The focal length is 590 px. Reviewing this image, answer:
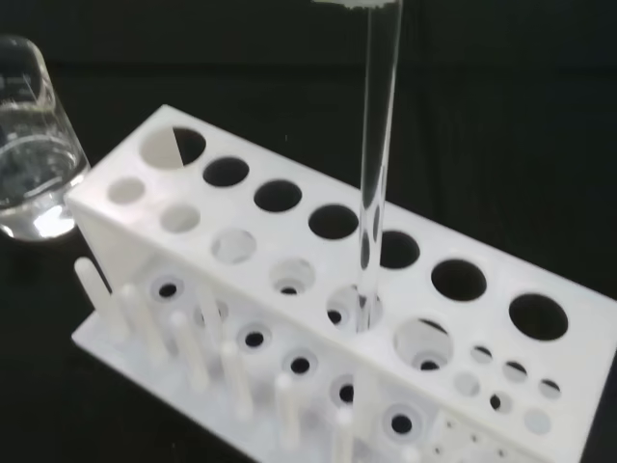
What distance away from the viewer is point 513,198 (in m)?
0.37

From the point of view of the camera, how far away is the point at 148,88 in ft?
1.45

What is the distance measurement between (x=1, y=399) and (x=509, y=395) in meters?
0.24

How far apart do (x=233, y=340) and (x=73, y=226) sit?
0.13m

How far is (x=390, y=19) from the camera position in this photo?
145 millimetres

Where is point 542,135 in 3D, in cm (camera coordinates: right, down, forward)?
(15.8, -6.6, 40.5)

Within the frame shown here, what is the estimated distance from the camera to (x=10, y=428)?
288mm

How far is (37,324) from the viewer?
0.32m

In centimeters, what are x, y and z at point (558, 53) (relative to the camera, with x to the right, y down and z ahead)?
(19.1, -13.9, 46.0)

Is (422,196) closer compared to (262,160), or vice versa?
(262,160)

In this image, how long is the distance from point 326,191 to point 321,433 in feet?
0.38

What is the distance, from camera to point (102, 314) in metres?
0.29

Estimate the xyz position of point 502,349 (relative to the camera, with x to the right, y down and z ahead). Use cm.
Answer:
(6.9, 4.2, 21.3)

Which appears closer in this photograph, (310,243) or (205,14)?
(310,243)

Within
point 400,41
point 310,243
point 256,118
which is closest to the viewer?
point 310,243

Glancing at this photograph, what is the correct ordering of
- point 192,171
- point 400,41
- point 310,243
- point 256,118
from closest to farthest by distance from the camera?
point 310,243, point 192,171, point 256,118, point 400,41

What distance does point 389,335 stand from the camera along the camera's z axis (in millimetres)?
218

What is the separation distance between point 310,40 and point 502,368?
34.0 centimetres

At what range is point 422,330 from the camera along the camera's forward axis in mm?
306

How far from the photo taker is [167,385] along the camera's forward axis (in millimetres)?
296

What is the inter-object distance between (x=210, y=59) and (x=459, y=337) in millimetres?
328

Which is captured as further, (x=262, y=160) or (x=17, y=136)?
(x=17, y=136)

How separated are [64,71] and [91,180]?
0.23 meters
